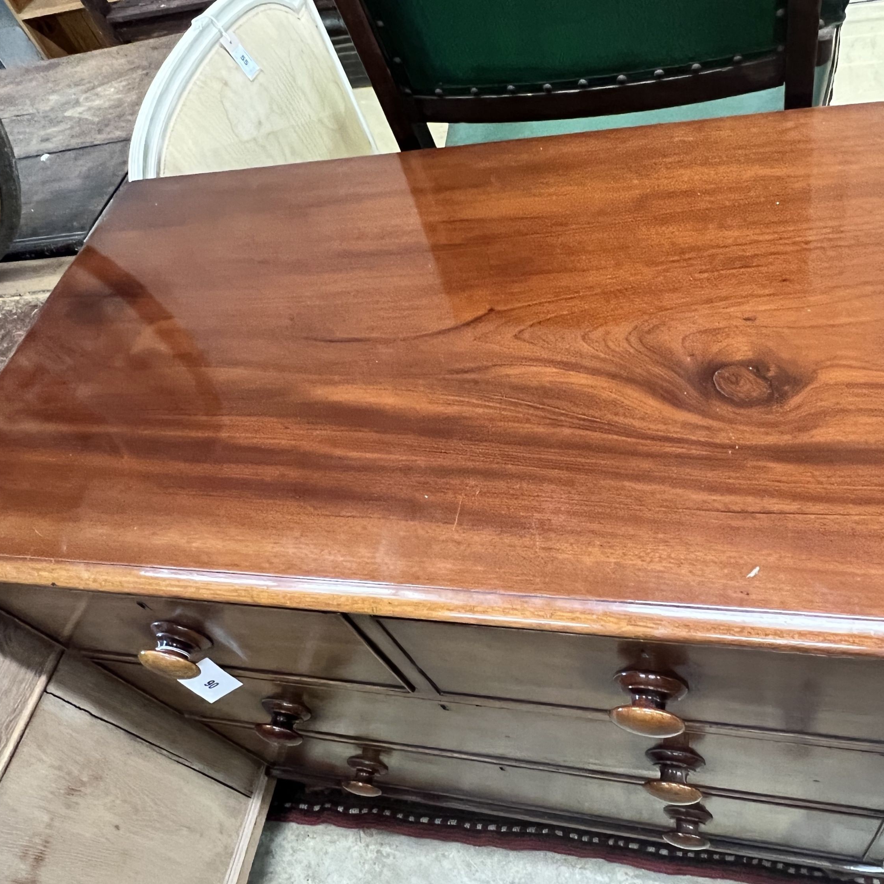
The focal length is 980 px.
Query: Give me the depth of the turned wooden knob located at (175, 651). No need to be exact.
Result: Around 87cm.
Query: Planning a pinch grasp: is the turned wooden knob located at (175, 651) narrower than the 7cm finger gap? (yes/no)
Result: Yes.
